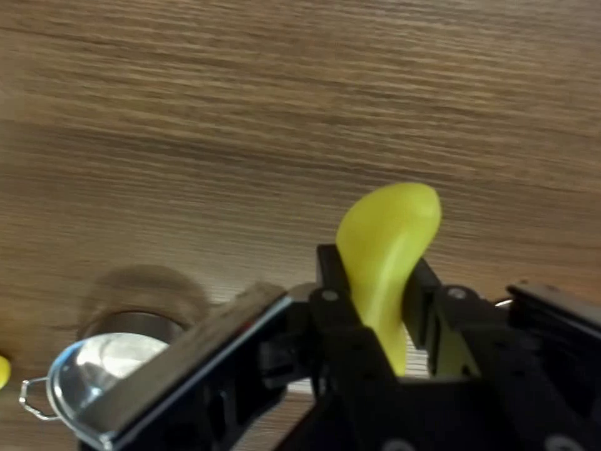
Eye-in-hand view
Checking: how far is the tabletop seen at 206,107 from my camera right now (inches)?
9.8 inches

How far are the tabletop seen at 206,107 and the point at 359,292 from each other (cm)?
15.0 centimetres

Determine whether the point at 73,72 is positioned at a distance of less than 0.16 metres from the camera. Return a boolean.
false

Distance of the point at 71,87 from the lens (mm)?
244 millimetres

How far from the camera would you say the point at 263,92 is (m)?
0.247 metres

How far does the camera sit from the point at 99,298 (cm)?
29.5 centimetres

